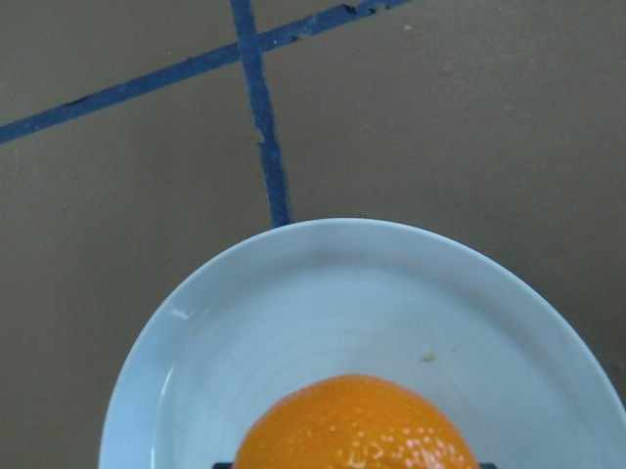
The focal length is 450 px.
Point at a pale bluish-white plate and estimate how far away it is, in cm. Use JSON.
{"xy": [309, 302], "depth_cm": 18.1}
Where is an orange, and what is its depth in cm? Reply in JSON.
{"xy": [348, 420], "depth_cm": 14.0}
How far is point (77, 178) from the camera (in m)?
0.226
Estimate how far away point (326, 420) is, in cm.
14.2
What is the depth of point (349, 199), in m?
0.189
